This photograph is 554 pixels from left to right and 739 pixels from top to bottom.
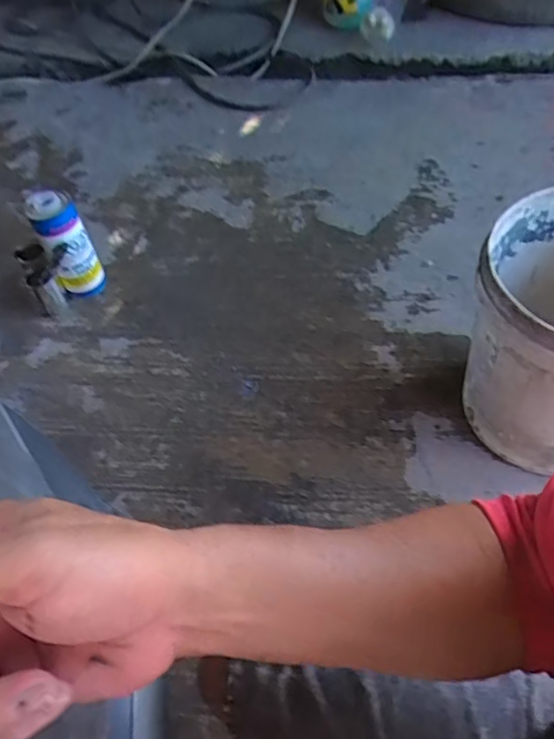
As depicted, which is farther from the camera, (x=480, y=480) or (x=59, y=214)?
(x=59, y=214)

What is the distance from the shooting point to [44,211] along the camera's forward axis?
1.039 m

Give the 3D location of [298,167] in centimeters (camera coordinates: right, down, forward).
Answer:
(5.0, -47.0, 137.9)

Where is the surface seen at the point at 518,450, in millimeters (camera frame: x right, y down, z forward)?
(349, 118, 857)

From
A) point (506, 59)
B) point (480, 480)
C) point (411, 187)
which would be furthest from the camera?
point (506, 59)

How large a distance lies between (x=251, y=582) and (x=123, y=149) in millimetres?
1407

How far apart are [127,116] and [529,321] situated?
125.5 cm

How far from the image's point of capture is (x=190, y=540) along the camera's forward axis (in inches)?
10.25

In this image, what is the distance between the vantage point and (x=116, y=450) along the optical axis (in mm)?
958

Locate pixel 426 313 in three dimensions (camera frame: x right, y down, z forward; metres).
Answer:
(0.275, -0.102, 1.086)

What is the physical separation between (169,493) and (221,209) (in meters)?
0.665

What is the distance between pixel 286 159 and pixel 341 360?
0.635 meters

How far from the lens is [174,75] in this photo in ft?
5.356

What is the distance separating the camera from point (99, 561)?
0.732ft

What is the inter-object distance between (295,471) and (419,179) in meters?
0.739

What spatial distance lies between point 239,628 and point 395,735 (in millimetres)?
275

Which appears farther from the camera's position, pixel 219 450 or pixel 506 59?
pixel 506 59

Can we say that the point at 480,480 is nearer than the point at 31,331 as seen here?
Yes

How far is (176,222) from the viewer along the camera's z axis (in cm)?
128.7

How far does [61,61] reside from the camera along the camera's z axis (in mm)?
1790

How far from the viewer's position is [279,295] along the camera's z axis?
1124mm

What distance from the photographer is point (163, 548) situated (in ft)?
0.815

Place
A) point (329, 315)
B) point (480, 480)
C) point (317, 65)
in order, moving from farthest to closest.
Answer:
point (317, 65) > point (329, 315) > point (480, 480)
